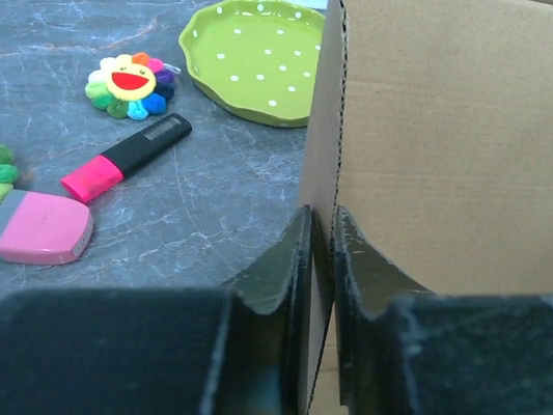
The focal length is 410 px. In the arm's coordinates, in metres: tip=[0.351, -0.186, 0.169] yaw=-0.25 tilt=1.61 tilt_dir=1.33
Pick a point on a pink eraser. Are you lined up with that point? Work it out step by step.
Pink eraser: at (38, 228)
Where the gripper would land if lowered straight down: (266, 350)
Gap right in the picture ≈ -0.152 m
Gap up in the picture ≈ 0.054 m
Picture right, in the arm's axes = (cos(yaw), sin(yaw)) = (cos(-0.25), sin(-0.25)) = (0.969, -0.247)
Picture up, in the arm's axes = (-sin(yaw), cos(yaw)) = (0.247, 0.969)
Move = gap right · picture right + gap up · picture up = -0.152 · (0.969, -0.247) + 0.054 · (0.247, 0.969) = (-0.134, 0.090) m
Goal = tip + move = (0.351, -0.186) + (-0.134, 0.090) = (0.217, -0.096) m
Length of the move = √((-0.134)² + 0.090²) = 0.161 m
Lined up (within 0.02 m)? 0.161 ≥ 0.02, so no
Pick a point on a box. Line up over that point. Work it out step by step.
Box: at (459, 54)
Where the gripper would land if lowered straight down: (266, 350)
Gap right in the picture ≈ 0.044 m
Gap up in the picture ≈ 0.058 m
Picture right, in the arm's axes = (cos(yaw), sin(yaw)) = (cos(-0.25), sin(-0.25)) = (0.969, -0.247)
Picture up, in the arm's axes = (-sin(yaw), cos(yaw)) = (0.247, 0.969)
Move = gap right · picture right + gap up · picture up = 0.044 · (0.969, -0.247) + 0.058 · (0.247, 0.969) = (0.057, 0.045) m
Goal = tip + move = (0.351, -0.186) + (0.057, 0.045) = (0.408, -0.141) m
Length of the move = √(0.057² + 0.045²) = 0.073 m
Lined up before moving (within 0.02 m)? 0.073 ≥ 0.02, so no
